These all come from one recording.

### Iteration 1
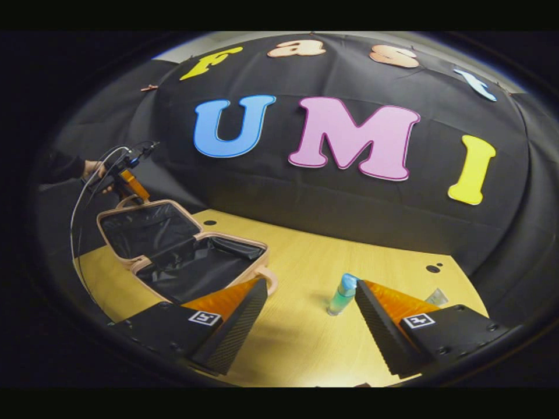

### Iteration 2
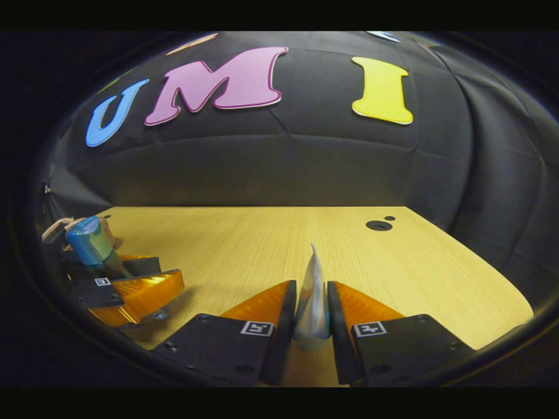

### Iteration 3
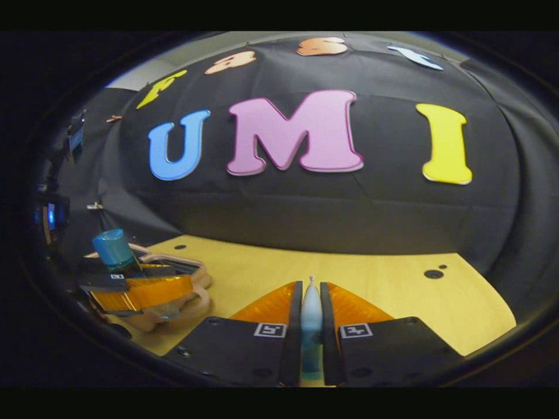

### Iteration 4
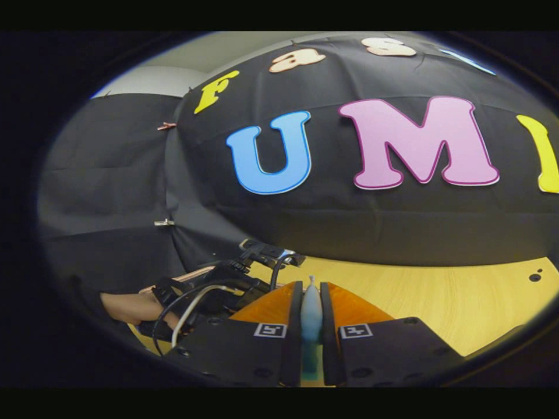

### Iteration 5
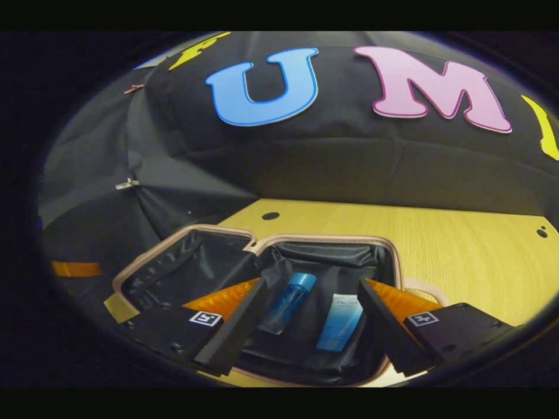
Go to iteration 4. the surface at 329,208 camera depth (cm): 49.2
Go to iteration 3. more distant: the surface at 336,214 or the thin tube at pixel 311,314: surface at 336,214
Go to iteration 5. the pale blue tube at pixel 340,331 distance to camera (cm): 17.3
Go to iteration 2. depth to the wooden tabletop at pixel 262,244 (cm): 30.1
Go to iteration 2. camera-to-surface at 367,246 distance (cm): 27.2
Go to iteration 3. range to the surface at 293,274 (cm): 41.9
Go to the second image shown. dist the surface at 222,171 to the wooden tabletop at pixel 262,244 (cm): 26.5
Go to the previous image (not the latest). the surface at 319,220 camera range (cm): 53.2
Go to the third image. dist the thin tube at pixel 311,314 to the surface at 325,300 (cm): 2.0
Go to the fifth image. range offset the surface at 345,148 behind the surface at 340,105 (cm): 8.1
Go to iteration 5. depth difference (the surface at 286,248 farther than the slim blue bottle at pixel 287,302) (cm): 8.1
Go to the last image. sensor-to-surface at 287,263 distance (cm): 33.0
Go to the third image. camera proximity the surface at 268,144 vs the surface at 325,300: surface at 325,300
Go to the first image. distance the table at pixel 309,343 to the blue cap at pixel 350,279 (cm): 15.6
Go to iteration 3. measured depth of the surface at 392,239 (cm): 43.9
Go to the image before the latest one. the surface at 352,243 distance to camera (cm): 49.9
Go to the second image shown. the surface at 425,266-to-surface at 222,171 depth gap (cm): 25.4
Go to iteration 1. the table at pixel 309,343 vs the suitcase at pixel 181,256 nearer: table
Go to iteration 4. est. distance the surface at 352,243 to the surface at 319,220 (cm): 13.1
